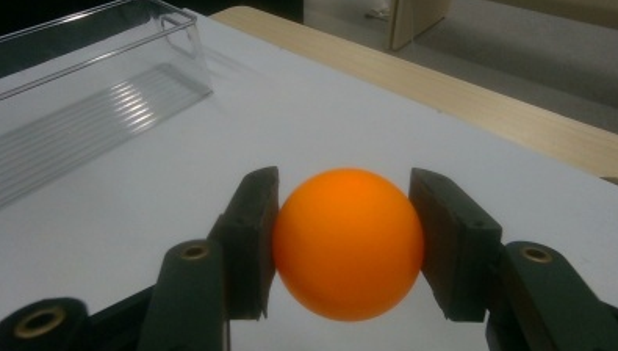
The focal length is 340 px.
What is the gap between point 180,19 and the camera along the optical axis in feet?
1.00

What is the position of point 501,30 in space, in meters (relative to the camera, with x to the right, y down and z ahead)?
(1.082, -0.814, 1.875)

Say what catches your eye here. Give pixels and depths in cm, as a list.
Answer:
- orange ball [346, 243]: 7.3 cm

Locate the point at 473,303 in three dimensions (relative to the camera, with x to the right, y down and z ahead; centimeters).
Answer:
(3.5, 2.7, 7.1)

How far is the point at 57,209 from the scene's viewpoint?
0.802ft

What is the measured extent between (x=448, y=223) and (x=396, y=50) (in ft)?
6.04

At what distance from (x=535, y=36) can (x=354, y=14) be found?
1.02 metres

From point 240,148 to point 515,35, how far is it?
6.880 ft

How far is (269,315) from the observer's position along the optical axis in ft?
0.62

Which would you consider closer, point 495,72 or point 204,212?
point 204,212

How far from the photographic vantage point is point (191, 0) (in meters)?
1.16

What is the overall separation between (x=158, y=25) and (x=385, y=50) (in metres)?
1.58

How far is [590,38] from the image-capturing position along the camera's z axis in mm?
1789

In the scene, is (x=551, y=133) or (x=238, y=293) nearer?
(x=238, y=293)

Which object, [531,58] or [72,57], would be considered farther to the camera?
[531,58]

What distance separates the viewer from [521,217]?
8.88 inches

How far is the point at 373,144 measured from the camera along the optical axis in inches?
10.95

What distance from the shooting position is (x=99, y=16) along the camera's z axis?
0.31 metres
